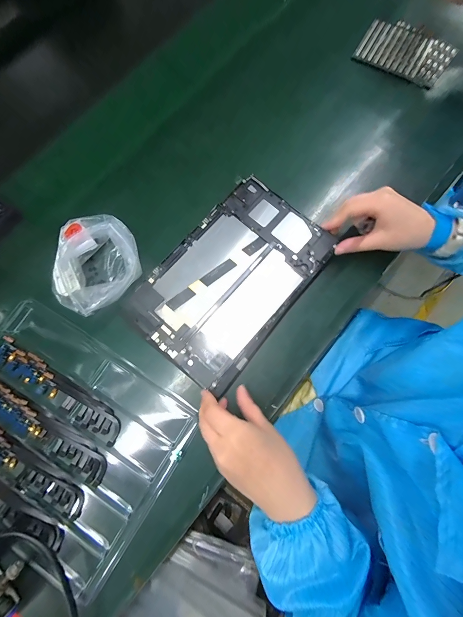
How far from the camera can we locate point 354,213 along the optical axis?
1.061 ft

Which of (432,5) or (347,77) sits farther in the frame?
(432,5)

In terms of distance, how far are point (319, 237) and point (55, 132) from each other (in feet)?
2.933

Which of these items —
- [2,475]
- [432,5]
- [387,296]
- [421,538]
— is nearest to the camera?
[421,538]

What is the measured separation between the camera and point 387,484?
0.853ft

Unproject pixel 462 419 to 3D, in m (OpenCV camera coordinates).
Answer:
(0.188, 0.090, 0.228)

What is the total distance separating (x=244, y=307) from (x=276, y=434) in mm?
140

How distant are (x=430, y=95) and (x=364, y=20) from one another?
170 millimetres

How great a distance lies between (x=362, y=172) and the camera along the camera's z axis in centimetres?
40.0

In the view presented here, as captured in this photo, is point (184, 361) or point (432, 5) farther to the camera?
point (432, 5)

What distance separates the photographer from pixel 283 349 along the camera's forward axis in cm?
42.9

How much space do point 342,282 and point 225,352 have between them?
0.211 metres

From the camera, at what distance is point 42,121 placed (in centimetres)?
79.4

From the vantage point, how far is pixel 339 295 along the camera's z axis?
41.4cm

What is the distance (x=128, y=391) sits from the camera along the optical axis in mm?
337

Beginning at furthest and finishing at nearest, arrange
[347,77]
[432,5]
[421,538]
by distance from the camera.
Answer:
1. [432,5]
2. [347,77]
3. [421,538]

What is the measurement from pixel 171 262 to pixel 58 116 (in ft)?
2.640

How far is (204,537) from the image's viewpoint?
1.762 feet

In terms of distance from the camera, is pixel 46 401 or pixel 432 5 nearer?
pixel 46 401

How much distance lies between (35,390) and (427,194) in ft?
1.909

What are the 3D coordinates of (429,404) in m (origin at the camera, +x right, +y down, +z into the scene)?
(0.185, 0.090, 0.262)

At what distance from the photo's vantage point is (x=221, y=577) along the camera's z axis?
0.490 metres

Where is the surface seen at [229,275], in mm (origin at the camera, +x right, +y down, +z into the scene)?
(-3, -41, 342)
